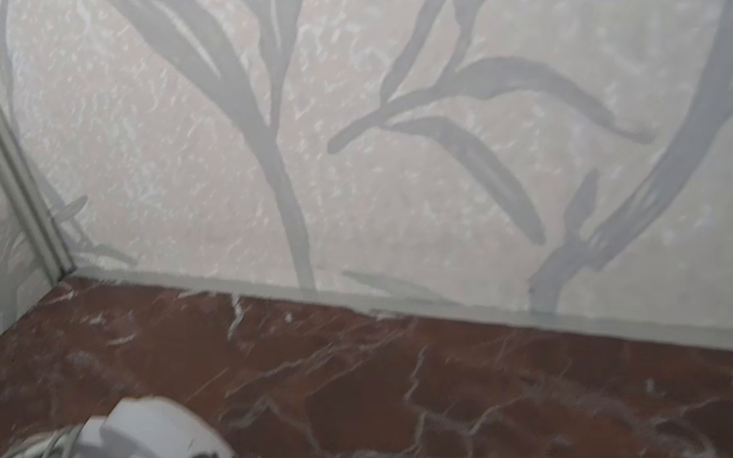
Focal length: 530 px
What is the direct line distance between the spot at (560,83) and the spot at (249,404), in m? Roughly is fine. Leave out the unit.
0.30

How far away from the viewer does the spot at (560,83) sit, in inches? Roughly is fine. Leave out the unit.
15

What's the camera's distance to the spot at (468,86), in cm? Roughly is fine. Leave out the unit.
40

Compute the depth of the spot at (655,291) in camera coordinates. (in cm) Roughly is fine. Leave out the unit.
44

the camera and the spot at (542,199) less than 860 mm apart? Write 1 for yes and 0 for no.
1

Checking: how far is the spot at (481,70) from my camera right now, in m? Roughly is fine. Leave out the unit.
0.40

